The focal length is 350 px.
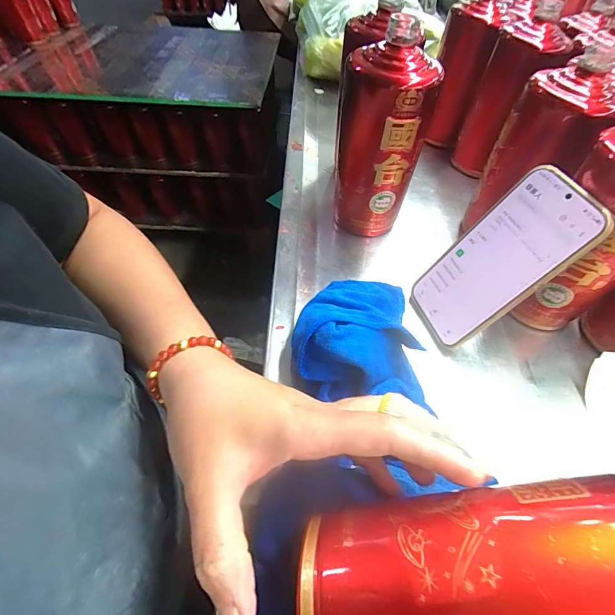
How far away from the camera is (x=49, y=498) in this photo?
0.16 metres

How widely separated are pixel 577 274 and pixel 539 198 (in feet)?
0.23

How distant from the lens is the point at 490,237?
0.28 m

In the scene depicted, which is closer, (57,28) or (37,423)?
(37,423)

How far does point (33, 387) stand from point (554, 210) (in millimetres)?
331

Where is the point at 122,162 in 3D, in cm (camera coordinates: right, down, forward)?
(-55.9, -44.4, 108.9)

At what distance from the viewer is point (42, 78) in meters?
1.05

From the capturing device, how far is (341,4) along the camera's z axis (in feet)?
1.83

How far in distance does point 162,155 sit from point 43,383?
3.471 feet

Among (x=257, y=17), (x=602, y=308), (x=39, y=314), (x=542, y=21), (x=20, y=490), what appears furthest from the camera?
(x=257, y=17)

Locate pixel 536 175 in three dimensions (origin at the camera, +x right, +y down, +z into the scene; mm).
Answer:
(174, -101, 254)

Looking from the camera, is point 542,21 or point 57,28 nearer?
point 542,21

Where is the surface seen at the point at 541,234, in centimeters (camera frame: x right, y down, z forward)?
(17.5, -5.5, 25.1)

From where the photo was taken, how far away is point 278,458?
0.17m

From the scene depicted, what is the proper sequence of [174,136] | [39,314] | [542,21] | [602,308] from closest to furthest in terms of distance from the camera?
[39,314] < [602,308] < [542,21] < [174,136]

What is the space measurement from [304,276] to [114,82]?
3.114ft

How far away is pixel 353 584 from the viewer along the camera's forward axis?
0.515ft

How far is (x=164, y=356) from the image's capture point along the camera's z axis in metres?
0.21

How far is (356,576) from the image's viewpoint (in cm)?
15.8

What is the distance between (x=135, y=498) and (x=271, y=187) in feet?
3.33

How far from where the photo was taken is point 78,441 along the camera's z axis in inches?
7.12

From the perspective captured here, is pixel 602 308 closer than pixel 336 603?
No

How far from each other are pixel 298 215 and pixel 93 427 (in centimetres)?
29.6
